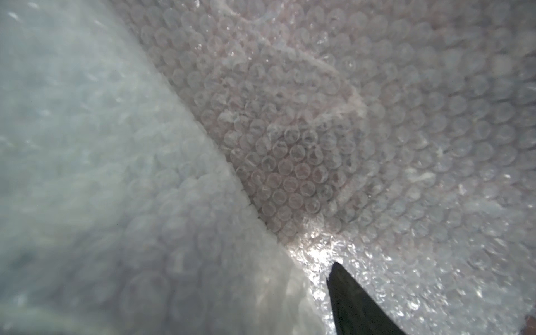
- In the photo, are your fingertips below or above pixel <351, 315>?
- above
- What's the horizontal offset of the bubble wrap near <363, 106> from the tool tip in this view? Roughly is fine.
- 5 cm right
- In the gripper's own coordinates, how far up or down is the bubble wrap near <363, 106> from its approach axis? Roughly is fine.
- 7 cm up
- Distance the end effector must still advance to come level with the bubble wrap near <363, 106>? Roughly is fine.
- roughly 4 cm
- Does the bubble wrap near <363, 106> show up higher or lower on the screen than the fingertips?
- higher
